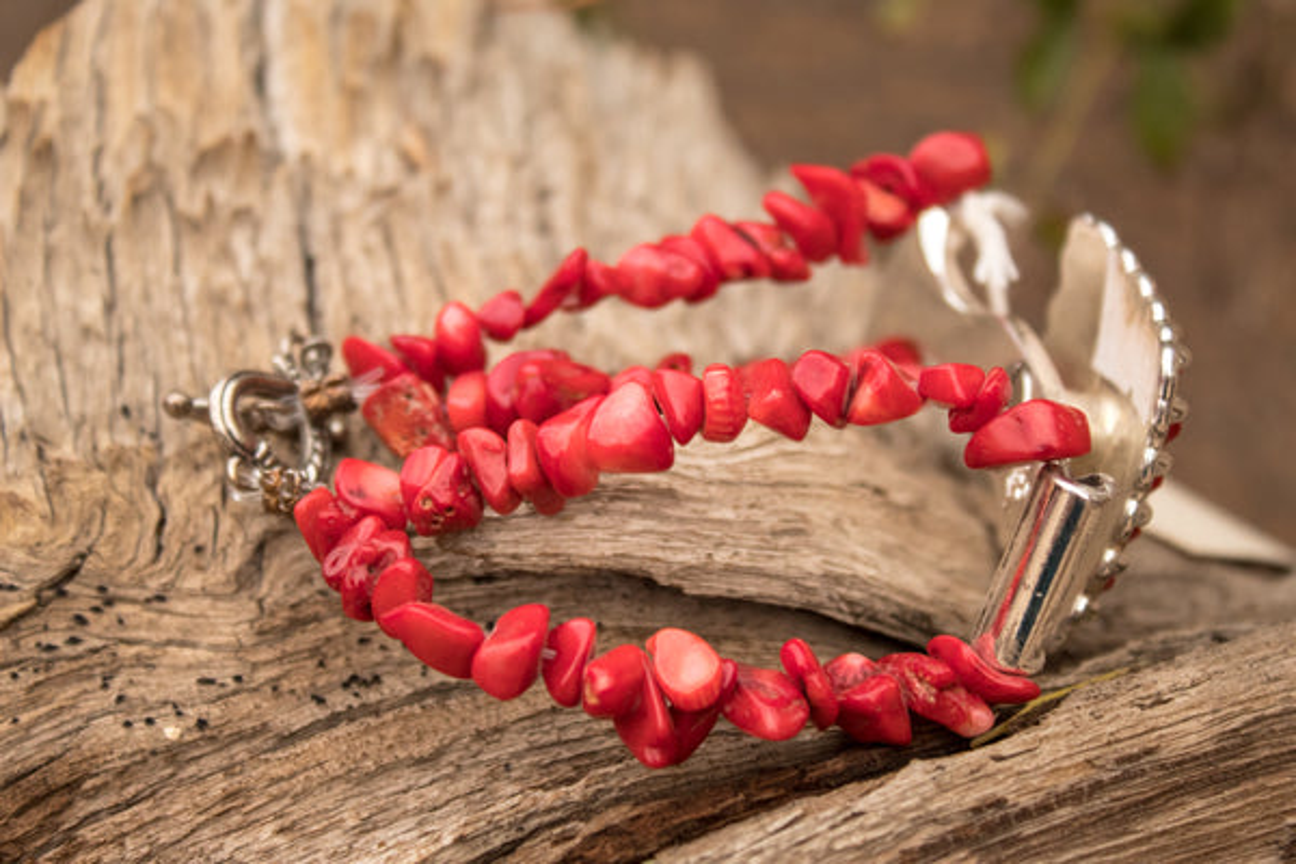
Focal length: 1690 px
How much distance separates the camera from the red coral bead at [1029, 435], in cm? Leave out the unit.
12.1
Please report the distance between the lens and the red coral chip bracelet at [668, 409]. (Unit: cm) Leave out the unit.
12.3
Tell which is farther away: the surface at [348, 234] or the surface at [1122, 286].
surface at [348, 234]
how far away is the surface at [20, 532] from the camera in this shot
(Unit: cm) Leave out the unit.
12.8
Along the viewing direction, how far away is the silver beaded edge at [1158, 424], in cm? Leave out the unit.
12.2
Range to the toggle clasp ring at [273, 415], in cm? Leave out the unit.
13.8
